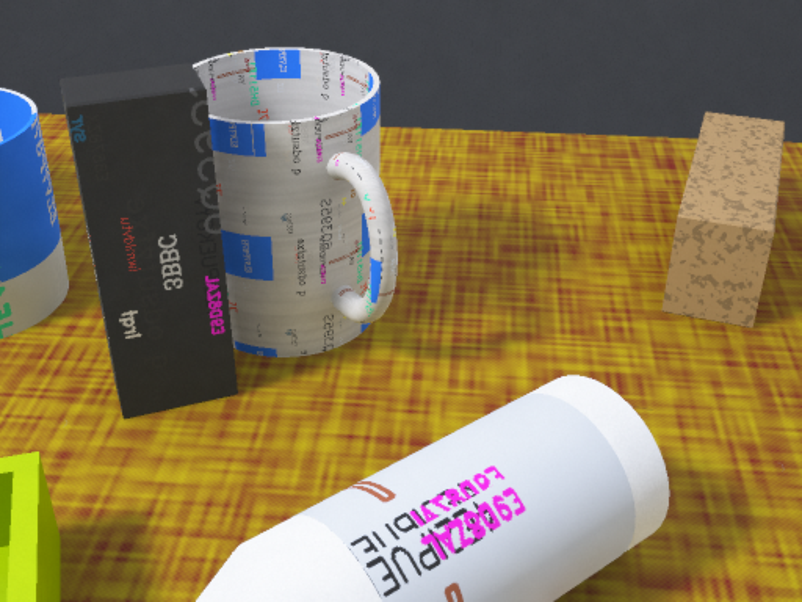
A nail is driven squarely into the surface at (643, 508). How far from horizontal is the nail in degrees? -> approximately 12°
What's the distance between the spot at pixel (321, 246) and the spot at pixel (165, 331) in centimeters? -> approximately 6.7 centimetres
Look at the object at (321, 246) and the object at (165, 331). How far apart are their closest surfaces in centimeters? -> approximately 0.6 centimetres
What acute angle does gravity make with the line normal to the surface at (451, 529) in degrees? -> approximately 28°
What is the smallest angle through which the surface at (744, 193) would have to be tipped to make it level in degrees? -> approximately 0°
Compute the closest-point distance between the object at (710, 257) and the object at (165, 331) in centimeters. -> approximately 18.4 centimetres
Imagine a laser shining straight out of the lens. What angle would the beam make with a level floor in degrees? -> approximately 33°
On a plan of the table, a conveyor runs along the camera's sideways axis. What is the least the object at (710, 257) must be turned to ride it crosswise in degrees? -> approximately 19°
